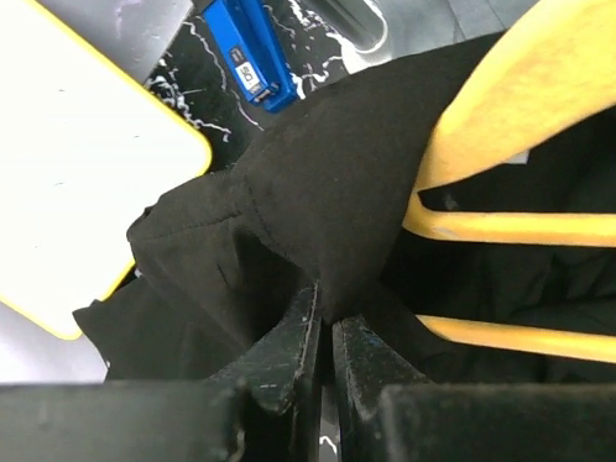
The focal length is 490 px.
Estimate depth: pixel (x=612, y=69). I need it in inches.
3.1 inches
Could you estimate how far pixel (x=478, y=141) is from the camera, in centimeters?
10.2 centimeters
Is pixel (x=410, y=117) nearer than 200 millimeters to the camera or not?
Yes
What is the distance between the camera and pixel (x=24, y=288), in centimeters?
51.6 centimeters
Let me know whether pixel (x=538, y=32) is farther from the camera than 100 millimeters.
No
